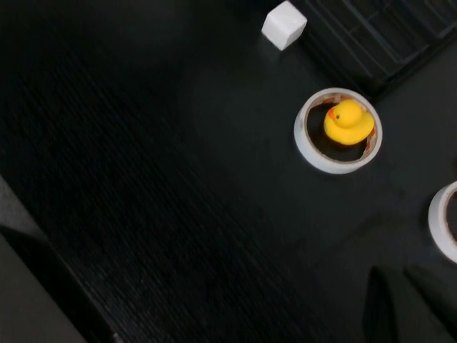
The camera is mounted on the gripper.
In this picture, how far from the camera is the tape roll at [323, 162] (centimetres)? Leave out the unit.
45.6
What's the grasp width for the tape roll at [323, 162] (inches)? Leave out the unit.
3.6
